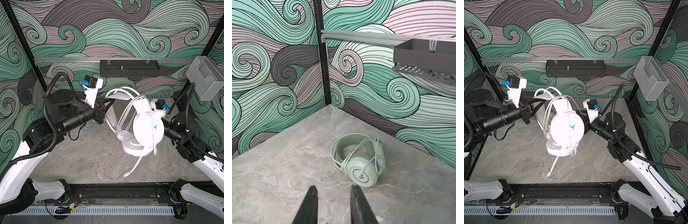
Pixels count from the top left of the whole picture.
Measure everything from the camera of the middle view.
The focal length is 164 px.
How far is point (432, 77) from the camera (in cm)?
39.6
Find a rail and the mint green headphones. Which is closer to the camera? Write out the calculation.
Rail: at (358, 36), depth ≈ 66.8 cm
Mint green headphones: at (358, 162), depth ≈ 50.3 cm
Comparison: 50.3 < 66.8
Closer to the camera: mint green headphones
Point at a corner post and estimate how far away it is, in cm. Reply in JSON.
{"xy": [324, 70], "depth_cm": 94.9}
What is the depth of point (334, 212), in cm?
48.1
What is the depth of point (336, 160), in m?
0.63
